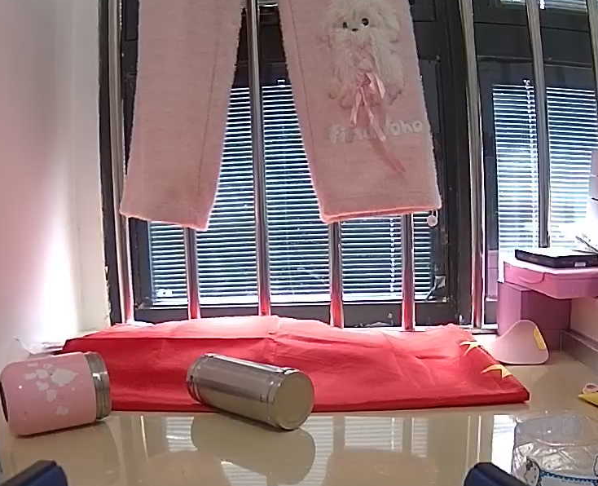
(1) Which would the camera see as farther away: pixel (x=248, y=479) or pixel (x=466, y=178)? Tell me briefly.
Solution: Depth comparison of pixel (x=248, y=479) and pixel (x=466, y=178): the farther is pixel (x=466, y=178).
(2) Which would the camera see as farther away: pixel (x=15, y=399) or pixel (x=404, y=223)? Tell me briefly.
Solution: Depth comparison of pixel (x=15, y=399) and pixel (x=404, y=223): the farther is pixel (x=404, y=223).
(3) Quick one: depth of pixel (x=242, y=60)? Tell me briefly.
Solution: From the viewpoint of this photo, pixel (x=242, y=60) is 108.2 centimeters away.
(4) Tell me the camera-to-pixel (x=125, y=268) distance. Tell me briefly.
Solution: The z-distance from the camera to pixel (x=125, y=268) is 115.1 centimeters.
